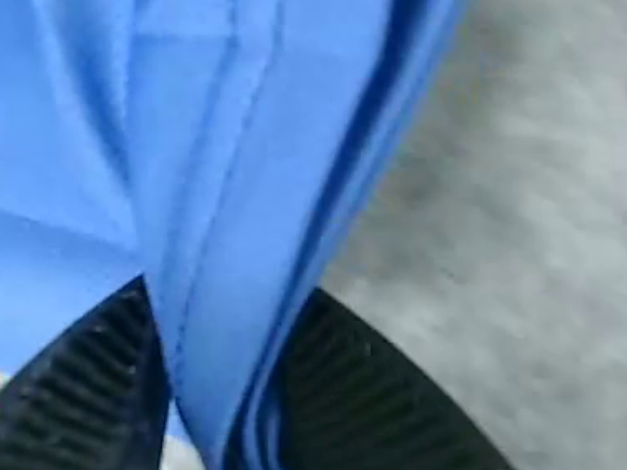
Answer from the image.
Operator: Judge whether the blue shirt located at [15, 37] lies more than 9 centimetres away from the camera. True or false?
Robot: true
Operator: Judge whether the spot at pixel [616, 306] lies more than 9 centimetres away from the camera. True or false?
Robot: true
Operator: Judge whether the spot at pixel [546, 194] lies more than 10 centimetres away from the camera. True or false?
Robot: true
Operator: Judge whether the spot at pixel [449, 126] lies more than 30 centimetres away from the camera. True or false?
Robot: false
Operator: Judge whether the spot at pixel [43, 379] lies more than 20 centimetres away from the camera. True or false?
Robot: false
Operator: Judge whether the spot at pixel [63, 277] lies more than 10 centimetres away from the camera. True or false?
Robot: true
